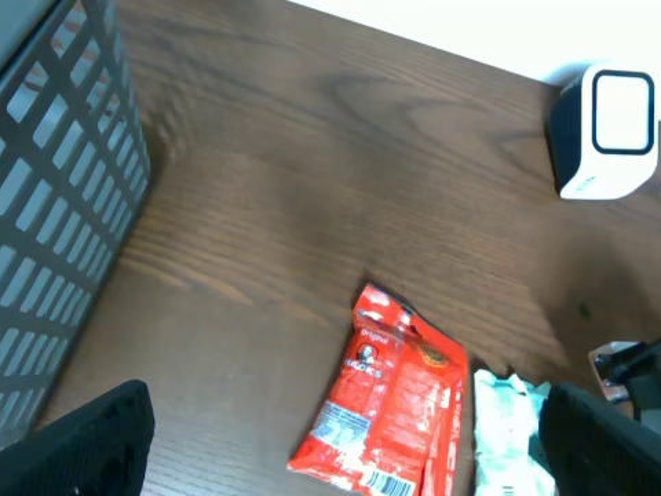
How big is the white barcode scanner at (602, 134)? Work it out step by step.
Physical size ≈ 13.9 cm
Opposite edges: (602, 65), (602, 199)
Size in the image = 199 − 65 = 134 px
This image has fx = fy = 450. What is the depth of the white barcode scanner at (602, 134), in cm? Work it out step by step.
Depth = focal length × physical size / size in the image = 450 × 13.9 / 134 = 46.7 cm
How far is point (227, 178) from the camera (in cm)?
44.5
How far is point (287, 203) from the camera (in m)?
0.447
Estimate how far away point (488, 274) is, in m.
0.459
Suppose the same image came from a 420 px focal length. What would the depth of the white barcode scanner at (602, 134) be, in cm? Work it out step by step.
Depth = focal length × physical size / size in the image = 420 × 13.9 / 134 = 43.6 cm
